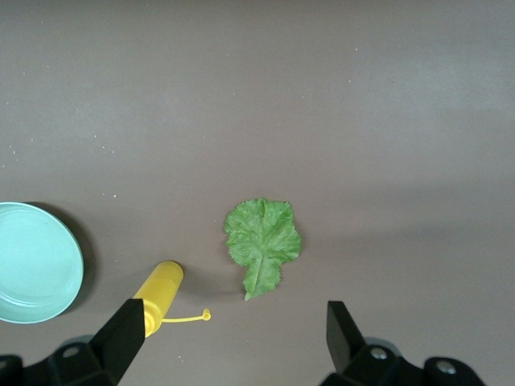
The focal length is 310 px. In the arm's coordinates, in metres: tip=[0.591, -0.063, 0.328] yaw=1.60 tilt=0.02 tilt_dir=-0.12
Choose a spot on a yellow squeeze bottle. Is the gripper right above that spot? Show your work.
Yellow squeeze bottle: pixel (158, 291)
Spot straight below the gripper: (251, 204)
Error right in the image ≈ -0.123 m
Error up in the image ≈ -0.100 m
Image right, in the arm's axes = (cos(yaw), sin(yaw)) = (cos(1.60), sin(1.60)) = (-0.029, 1.000)
Image up, in the arm's axes = (-sin(yaw), cos(yaw)) = (-1.000, -0.029)
Move = error right · image right + error up · image up = -0.123 · (-0.029, 1.000) + (-0.100) · (-1.000, -0.029) = (0.104, -0.120) m
New position = tip + move = (0.591, -0.063) + (0.104, -0.120) = (0.695, -0.183) m
Distance to move = √(0.104² + (-0.120)²) = 0.159 m
Lined up (within 0.02 m)? 0.159 ≥ 0.02, so no
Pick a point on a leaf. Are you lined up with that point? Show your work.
Leaf: pixel (263, 240)
Spot straight below the gripper: (251, 204)
Error right in the image ≈ 0.019 m
Error up in the image ≈ -0.059 m
Image right, in the arm's axes = (cos(yaw), sin(yaw)) = (cos(1.60), sin(1.60)) = (-0.029, 1.000)
Image up, in the arm's axes = (-sin(yaw), cos(yaw)) = (-1.000, -0.029)
Move = error right · image right + error up · image up = 0.019 · (-0.029, 1.000) + (-0.059) · (-1.000, -0.029) = (0.058, 0.021) m
New position = tip + move = (0.591, -0.063) + (0.058, 0.021) = (0.649, -0.042) m
Distance to move = √(0.058² + 0.021²) = 0.062 m
Lined up (within 0.02 m)? 0.062 ≥ 0.02, so no
